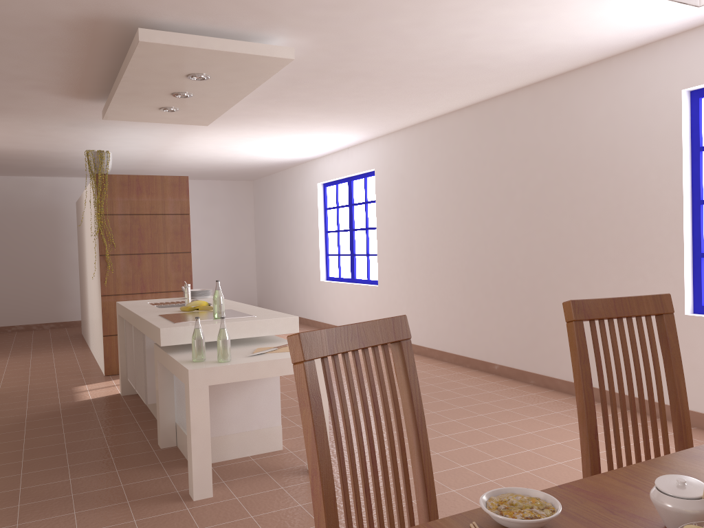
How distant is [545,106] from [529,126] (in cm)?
23

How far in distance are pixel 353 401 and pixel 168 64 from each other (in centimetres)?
309

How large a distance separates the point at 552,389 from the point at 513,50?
104 inches

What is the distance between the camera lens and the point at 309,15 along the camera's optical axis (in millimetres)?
3365

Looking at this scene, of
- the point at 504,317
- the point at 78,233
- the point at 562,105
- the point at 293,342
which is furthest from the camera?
the point at 78,233

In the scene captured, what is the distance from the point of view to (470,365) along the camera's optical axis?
5.89 meters

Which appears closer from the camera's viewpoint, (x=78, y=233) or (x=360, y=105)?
(x=360, y=105)

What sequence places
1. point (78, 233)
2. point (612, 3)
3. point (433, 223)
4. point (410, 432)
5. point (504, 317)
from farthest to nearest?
point (78, 233) > point (433, 223) > point (504, 317) > point (612, 3) > point (410, 432)

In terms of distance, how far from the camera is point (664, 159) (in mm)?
3993

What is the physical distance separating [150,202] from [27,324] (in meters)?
5.15

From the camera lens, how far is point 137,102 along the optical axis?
15.2ft

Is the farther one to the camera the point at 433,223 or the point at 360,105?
the point at 433,223

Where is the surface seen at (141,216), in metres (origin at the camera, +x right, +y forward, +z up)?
(-2.13, 6.18, 0.48)

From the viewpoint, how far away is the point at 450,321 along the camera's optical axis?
20.2 ft

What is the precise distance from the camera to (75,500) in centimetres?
303

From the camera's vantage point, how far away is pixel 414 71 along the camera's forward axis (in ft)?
14.9

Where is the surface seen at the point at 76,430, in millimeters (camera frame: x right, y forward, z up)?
(-1913, 4236, -1154)

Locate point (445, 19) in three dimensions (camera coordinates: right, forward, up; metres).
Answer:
(0.54, 3.49, 1.40)

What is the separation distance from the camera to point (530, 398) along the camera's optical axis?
470 centimetres

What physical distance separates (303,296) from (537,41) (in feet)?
20.7

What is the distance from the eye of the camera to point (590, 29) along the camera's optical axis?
3744 millimetres

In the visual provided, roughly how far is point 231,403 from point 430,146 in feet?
12.4

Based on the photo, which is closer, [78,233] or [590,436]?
[590,436]
